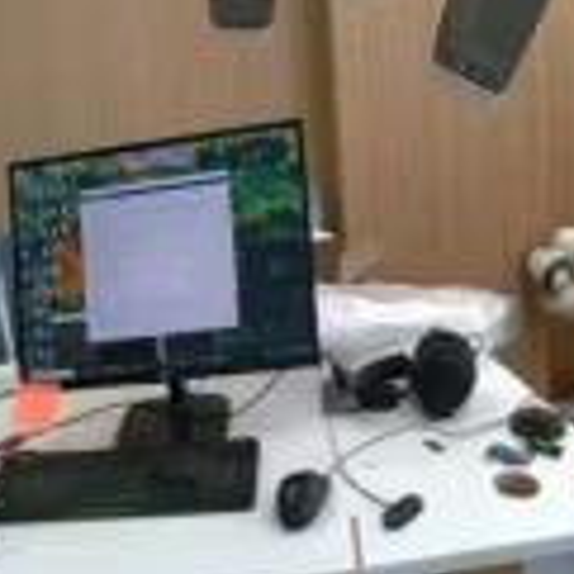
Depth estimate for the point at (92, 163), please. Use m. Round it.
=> 1.1
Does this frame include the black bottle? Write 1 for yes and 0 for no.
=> 0
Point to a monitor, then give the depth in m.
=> (168, 263), 1.1 m
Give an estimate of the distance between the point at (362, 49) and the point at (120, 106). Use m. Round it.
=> 1.0
